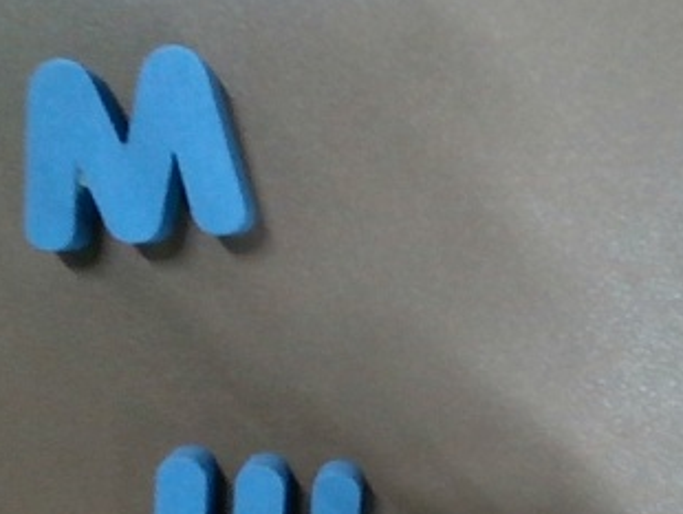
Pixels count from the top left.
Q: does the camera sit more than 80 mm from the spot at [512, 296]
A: yes
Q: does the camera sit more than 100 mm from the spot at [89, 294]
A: yes
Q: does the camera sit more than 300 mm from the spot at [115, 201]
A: no
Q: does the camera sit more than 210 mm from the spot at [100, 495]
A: no
